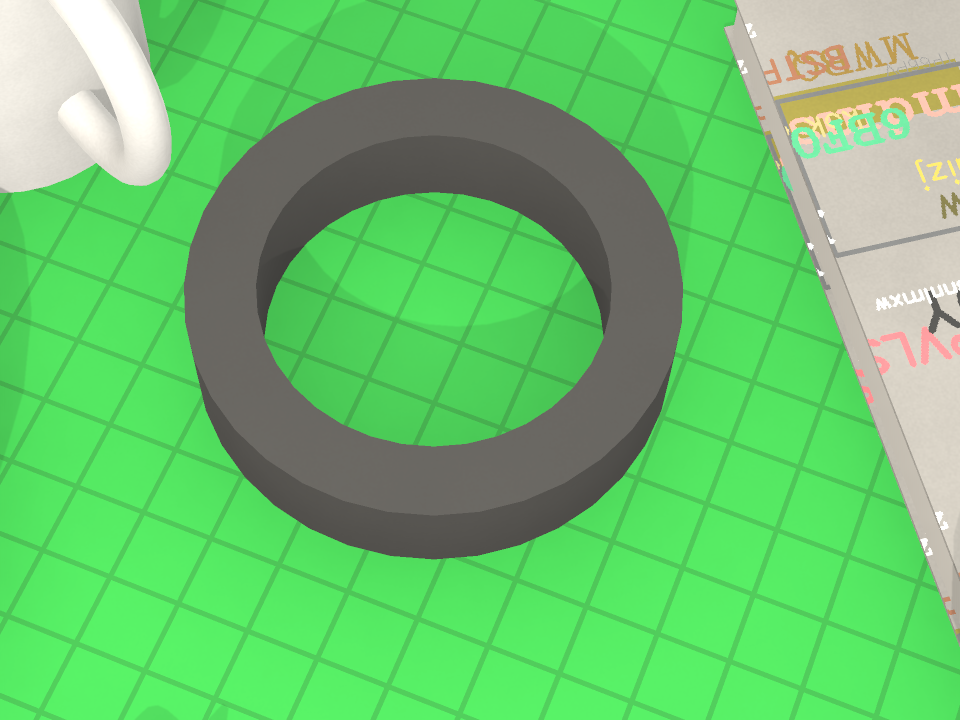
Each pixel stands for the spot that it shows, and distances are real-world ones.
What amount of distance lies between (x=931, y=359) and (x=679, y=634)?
0.081 meters

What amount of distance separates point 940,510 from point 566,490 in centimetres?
7.8

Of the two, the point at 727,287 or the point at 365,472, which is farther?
the point at 727,287

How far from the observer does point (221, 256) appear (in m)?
0.443

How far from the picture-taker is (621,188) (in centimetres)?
45.3

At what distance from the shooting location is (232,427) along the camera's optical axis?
0.425m

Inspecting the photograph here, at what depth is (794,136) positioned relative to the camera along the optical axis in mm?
470

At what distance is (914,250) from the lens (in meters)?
0.456

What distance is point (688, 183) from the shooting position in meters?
0.482

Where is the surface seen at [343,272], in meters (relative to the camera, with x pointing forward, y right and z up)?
(0.469, -0.031, 0.020)

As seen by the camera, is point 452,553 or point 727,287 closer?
point 452,553

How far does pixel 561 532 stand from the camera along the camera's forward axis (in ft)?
1.447

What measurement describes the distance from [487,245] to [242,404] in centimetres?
7.7

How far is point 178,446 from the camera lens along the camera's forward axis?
44.9 centimetres

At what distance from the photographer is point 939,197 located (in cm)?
46.3

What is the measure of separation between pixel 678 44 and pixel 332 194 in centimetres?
9.7

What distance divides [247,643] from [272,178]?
102 millimetres

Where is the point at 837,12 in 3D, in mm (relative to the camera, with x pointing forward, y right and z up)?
(486, 84, 82)

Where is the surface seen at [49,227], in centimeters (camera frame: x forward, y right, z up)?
(47.3, -9.9, 3.0)

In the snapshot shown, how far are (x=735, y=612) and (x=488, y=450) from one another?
63mm
